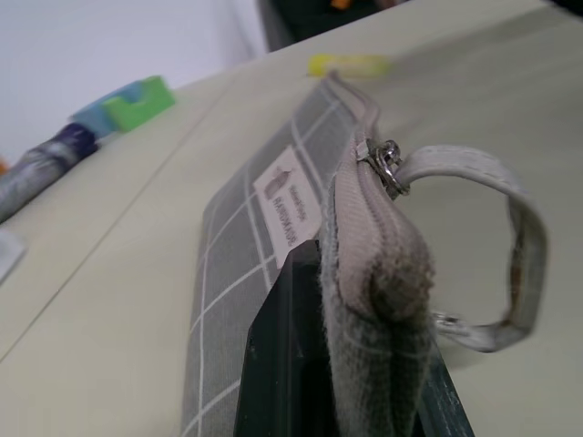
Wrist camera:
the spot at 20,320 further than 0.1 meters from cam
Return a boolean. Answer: True
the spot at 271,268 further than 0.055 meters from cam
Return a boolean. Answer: True
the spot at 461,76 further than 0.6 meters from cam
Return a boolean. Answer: False
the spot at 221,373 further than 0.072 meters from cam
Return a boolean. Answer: True
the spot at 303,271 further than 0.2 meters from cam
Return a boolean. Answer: False
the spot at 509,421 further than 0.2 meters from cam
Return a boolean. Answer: False
